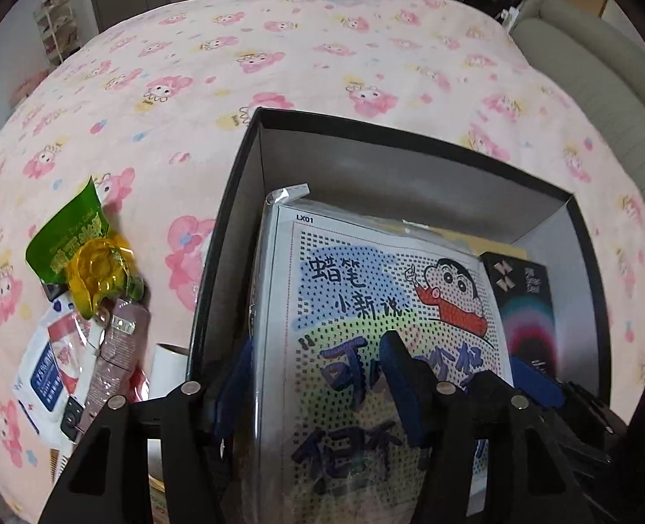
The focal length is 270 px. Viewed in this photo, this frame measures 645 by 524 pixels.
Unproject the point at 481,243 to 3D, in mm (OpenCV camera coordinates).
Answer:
(146, -18, 212)

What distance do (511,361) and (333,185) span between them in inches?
7.19

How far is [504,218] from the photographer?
0.653 ft

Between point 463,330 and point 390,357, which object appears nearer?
point 390,357

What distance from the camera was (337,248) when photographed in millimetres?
135

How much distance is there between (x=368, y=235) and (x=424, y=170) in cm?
6.8

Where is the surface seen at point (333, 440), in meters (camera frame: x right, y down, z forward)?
(0.005, 0.074, 0.093)

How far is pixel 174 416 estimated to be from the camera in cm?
5.9

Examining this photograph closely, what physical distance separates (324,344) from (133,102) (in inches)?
17.06

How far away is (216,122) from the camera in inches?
10.25

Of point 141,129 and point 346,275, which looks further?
point 141,129

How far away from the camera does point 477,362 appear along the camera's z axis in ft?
0.45

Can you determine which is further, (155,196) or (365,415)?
(155,196)

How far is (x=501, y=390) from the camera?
0.07 metres

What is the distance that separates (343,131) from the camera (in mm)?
145

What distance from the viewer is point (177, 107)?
27.1 cm

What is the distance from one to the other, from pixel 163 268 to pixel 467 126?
1.404 ft

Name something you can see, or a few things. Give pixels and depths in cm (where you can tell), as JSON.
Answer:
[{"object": "pink bedspread", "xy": [273, 63], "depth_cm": 32.9}, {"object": "bagged cartoon dot sheet", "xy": [360, 289], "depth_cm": 12.8}, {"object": "grey seat", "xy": [585, 59]}, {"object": "black box", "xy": [239, 228], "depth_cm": 13.3}, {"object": "green packet", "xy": [70, 228]}, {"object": "white roll", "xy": [170, 367], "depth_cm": 13.2}]
